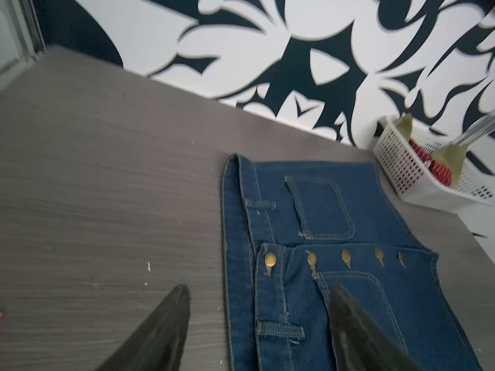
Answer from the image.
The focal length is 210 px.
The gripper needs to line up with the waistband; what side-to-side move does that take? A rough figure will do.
left 2 cm

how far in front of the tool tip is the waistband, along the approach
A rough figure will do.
15 cm

